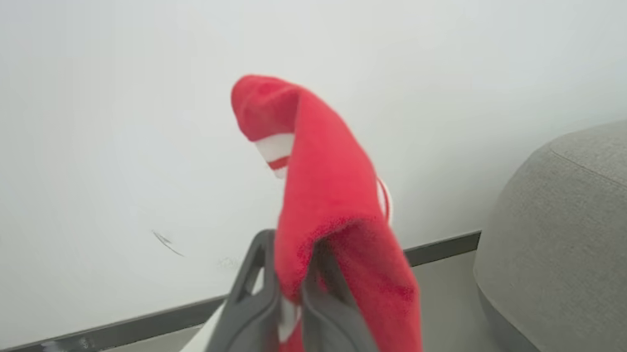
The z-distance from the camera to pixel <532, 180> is 52.6 cm.
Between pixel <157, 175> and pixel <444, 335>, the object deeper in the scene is pixel <444, 335>.
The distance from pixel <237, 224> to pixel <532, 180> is 43.8 cm.
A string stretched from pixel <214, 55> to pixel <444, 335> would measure 58.8 cm.
